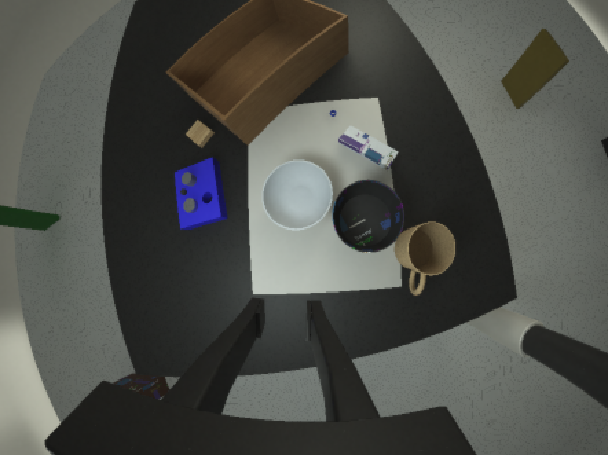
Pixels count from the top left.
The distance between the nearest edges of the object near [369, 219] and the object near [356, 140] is 51 mm.
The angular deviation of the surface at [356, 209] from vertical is 90 degrees.
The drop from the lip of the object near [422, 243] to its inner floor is 102 mm.
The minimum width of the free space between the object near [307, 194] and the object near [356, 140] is 77 mm.
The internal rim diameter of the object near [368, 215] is 119 mm.
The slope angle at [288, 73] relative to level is 90 degrees.
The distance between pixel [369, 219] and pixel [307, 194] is 129 mm.
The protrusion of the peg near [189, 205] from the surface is 13 mm.
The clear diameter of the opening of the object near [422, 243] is 79 mm.
